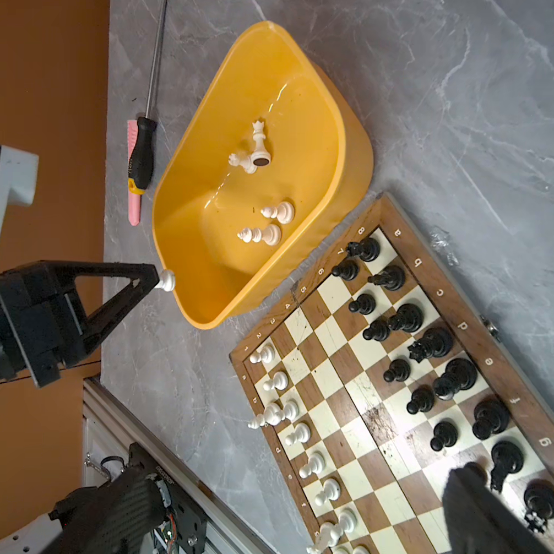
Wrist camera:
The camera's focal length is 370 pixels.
Assuming grippers parked at each side edge of the image and the closer one picks things up, will the right gripper pick up the board near (370, 441)?
1. no
2. yes

2.

Taking x to grow rightward, would the offset dx = x_centre - x_object for the board near (370, 441) be positive or negative?
1. negative
2. positive

1.

